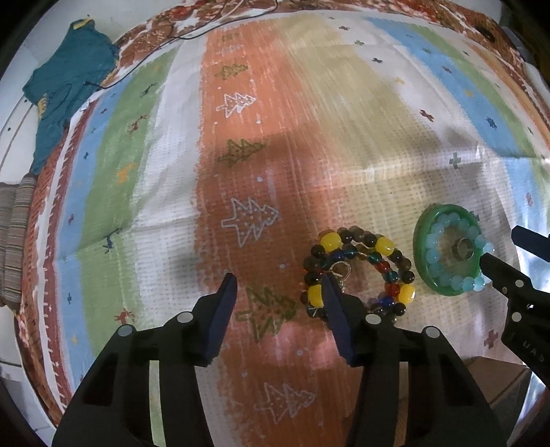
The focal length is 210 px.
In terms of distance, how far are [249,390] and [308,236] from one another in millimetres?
117

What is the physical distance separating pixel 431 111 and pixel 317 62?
0.470ft

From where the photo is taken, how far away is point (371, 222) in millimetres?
141

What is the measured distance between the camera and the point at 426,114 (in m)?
0.155

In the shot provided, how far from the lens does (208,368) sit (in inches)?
4.71

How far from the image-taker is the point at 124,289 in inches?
5.77

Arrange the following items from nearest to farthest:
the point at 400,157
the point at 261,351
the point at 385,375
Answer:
the point at 385,375 → the point at 261,351 → the point at 400,157

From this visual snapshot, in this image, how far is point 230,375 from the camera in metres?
0.117

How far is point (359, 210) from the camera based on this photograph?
0.144 m

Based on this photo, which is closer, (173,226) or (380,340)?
(380,340)

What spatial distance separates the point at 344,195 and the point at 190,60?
1.031 feet

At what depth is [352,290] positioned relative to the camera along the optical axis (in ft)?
0.434

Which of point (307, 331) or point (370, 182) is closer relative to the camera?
point (307, 331)

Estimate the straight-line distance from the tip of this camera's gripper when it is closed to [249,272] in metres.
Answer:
0.023

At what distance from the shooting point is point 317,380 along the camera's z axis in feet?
0.371

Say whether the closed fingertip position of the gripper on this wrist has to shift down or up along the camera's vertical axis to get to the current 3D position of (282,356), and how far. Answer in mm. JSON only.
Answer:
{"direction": "down", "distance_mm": 50}

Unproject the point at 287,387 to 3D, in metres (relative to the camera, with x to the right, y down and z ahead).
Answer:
(0.006, 0.108, 0.112)

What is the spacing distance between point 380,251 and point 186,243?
14.1cm

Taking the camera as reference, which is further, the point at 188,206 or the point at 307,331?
the point at 188,206

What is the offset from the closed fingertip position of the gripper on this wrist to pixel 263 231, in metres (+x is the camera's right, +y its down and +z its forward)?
(-0.011, -0.031, 0.019)

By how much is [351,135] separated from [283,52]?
0.168 meters

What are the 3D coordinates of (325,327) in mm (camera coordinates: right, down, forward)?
(31, 66, 126)

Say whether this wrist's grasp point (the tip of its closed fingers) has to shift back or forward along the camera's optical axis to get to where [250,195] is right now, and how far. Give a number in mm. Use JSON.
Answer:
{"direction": "forward", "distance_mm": 26}

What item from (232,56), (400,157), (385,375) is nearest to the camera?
(385,375)

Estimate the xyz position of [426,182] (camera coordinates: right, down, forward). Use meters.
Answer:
(0.121, -0.036, 0.140)

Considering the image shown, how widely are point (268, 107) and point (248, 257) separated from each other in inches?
5.60

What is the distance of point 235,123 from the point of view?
0.181 m
